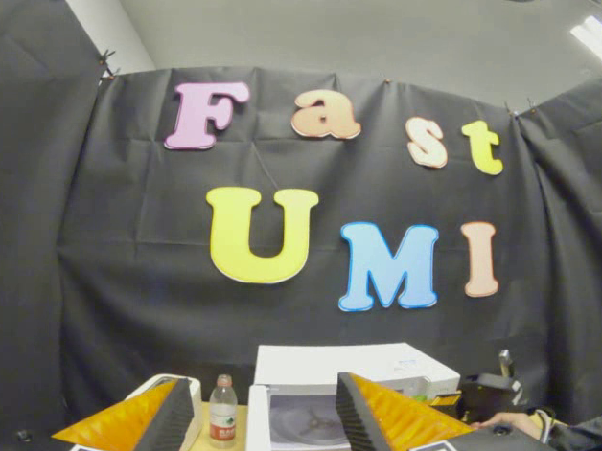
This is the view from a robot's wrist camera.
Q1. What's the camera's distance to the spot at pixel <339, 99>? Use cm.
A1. 115 cm.

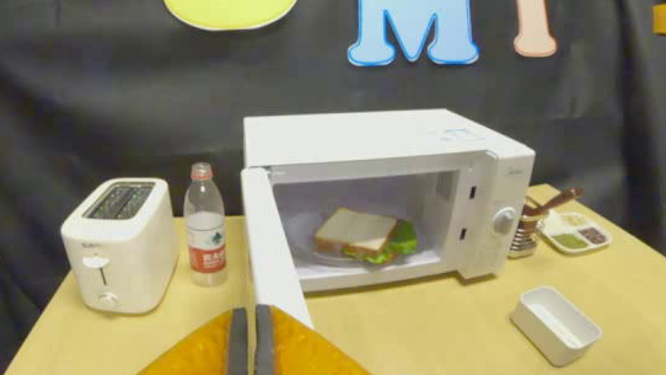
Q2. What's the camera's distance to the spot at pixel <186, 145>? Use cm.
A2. 79 cm.

